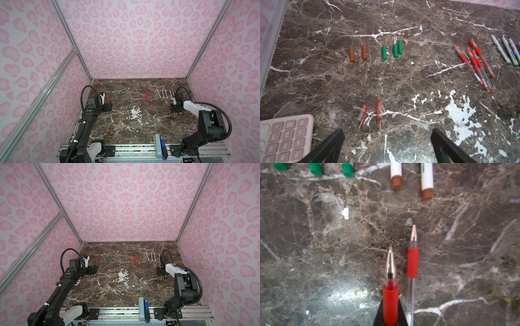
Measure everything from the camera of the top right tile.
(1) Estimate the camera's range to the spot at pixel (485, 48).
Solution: 35.3 cm
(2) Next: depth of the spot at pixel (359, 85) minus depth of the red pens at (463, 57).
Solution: -7.3 cm
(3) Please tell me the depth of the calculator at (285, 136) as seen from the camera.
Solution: 17.4 cm
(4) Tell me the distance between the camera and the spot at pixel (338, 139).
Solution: 8.5 cm
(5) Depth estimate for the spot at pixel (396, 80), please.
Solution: 26.0 cm
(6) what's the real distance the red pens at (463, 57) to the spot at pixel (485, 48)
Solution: 13.6 cm
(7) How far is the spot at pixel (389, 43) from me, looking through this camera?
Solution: 29.1 cm
